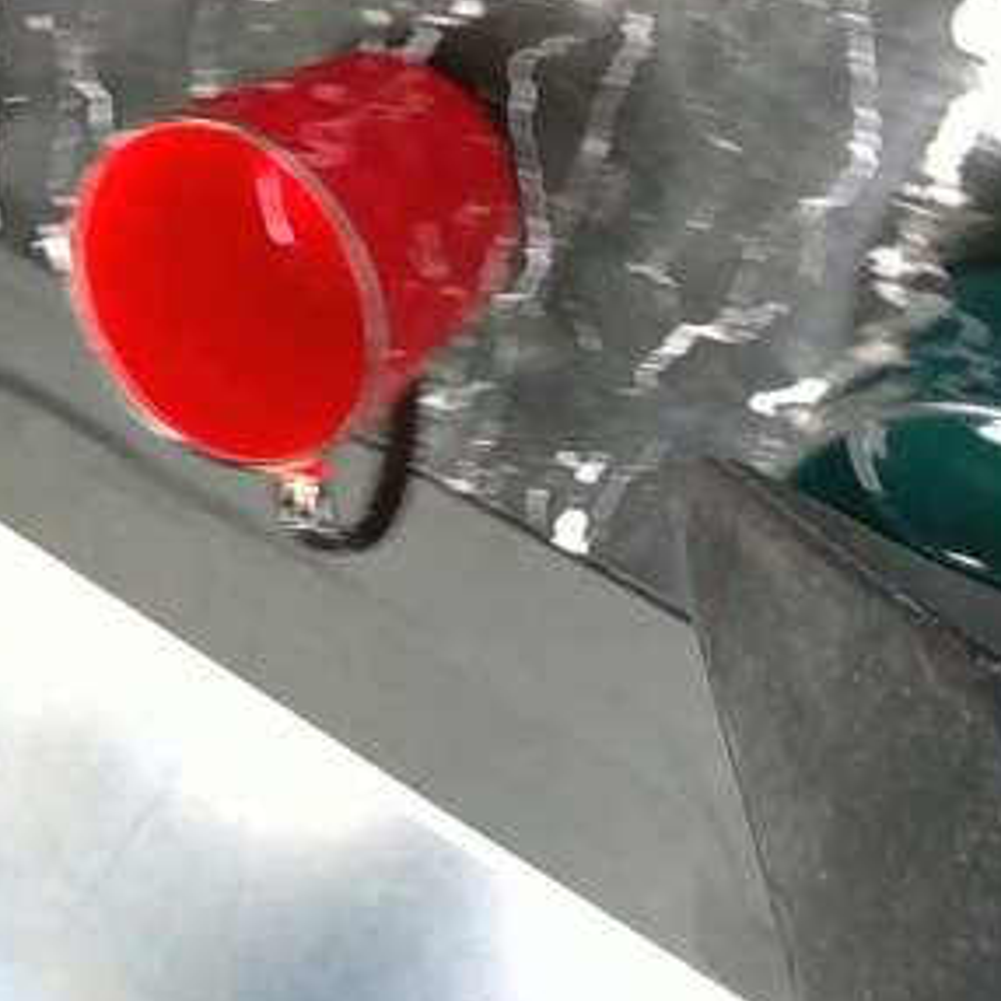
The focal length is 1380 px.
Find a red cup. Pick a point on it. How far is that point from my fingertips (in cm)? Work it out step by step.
Where the fingertips would meet: at (291, 484), depth: about 14.9 cm
Red cup: at (299, 236), depth: about 39.3 cm
Ahead = object depth - fingertip depth = 39.3 - 14.9 = 24.4 cm
Right of the fingertips: about -0.1 cm
Down from the fingertips: about -3.9 cm
Straight-line distance = sqrt(ahead^2 + right^2 + down^2) = sqrt(24.4^2 + (-0.1)^2 + (-3.9)^2) = 24.7 cm
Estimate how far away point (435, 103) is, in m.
0.350
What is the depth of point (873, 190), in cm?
31.6
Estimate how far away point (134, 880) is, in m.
0.573
